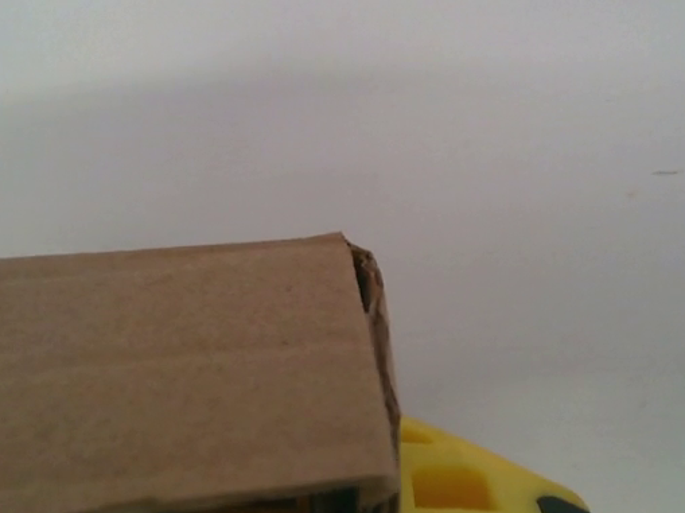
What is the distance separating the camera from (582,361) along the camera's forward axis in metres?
0.177

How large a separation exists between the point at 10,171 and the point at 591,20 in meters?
0.266

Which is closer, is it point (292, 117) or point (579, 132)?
point (579, 132)

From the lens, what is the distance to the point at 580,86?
8.10 inches

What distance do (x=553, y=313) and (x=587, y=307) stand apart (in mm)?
12

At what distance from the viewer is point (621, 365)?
174 millimetres

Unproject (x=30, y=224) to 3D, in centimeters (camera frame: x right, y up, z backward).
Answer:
(-13.7, 1.4, -23.4)

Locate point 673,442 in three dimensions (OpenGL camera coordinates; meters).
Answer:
(0.106, -0.060, -0.165)

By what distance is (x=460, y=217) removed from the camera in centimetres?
19.9

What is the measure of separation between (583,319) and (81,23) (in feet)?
0.885

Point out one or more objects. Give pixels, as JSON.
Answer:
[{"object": "folded panel", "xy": [143, 366]}]

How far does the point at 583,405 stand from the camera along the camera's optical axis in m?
0.173

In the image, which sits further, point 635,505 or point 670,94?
point 670,94

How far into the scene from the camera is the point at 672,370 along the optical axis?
170 mm

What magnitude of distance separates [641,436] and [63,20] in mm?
314

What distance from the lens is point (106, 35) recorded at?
10.18 inches

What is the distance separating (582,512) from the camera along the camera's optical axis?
0.202 ft

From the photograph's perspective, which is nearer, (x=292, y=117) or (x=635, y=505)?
(x=635, y=505)
